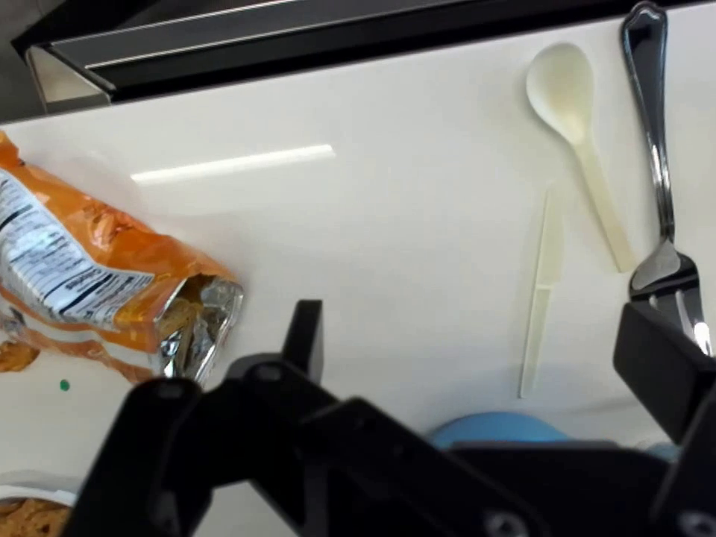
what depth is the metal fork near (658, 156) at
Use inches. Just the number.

12.6

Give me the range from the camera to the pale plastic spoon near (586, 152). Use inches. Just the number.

12.6

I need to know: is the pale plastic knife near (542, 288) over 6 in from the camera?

Yes

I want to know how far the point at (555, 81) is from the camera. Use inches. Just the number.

12.0

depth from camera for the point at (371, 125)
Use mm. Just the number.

315

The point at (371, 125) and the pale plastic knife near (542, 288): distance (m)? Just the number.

0.150

